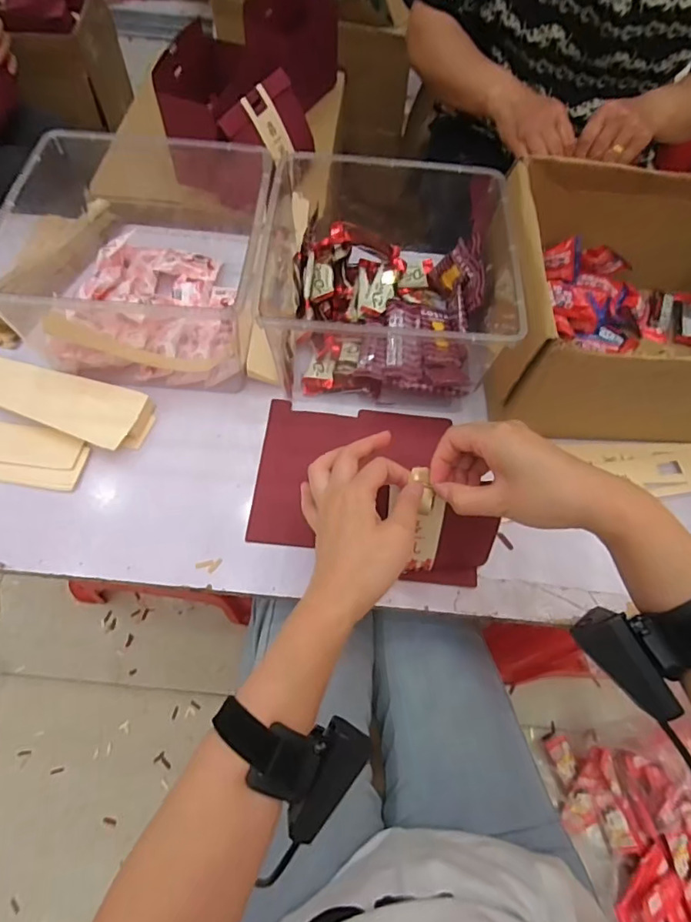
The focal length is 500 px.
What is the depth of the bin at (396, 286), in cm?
56.5
